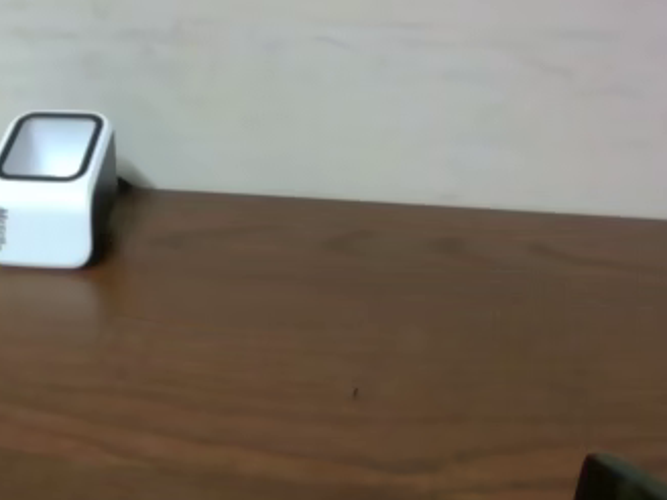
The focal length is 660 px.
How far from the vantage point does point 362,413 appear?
36.3 centimetres

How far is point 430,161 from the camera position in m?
0.595

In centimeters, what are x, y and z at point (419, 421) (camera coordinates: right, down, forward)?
(4.5, 9.3, 36.3)

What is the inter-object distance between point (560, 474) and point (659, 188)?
0.354 meters

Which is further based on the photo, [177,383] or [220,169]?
[220,169]

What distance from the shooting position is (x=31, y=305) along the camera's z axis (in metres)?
0.423

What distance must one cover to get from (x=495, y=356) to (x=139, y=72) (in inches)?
14.32

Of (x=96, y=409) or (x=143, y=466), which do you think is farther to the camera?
(x=96, y=409)

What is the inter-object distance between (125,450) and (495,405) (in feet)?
0.668

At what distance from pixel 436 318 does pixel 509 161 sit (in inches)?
7.89

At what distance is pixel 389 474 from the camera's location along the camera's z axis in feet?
1.067

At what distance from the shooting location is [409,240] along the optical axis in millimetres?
555

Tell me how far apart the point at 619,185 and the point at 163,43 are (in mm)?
403

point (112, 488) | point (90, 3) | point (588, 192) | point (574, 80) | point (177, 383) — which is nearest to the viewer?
point (112, 488)

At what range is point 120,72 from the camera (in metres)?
0.550

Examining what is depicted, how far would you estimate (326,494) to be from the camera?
12.19 inches

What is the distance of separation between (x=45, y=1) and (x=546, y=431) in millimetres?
485

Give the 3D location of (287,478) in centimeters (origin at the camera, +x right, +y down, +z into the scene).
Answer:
(-2.2, 11.1, 31.6)

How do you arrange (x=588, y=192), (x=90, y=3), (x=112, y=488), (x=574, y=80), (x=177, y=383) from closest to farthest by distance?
(x=112, y=488) < (x=177, y=383) < (x=90, y=3) < (x=574, y=80) < (x=588, y=192)

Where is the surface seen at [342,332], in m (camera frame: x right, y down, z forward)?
(0.004, 0.054, 0.432)

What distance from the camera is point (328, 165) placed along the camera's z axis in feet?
1.950

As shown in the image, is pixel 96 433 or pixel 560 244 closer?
pixel 96 433

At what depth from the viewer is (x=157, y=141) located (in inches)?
22.83
